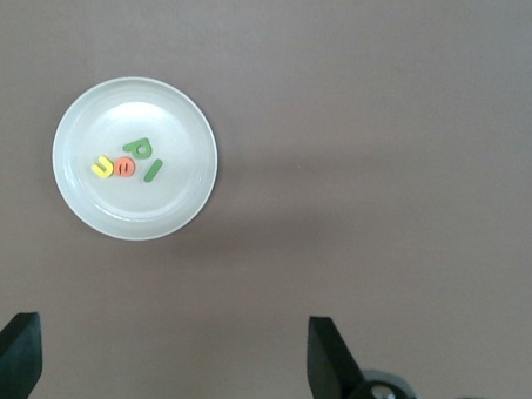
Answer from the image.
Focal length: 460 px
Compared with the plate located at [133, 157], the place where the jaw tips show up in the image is lower.
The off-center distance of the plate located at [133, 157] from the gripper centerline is 3.1 inches to the left.
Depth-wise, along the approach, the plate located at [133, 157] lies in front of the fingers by 16.1 inches.
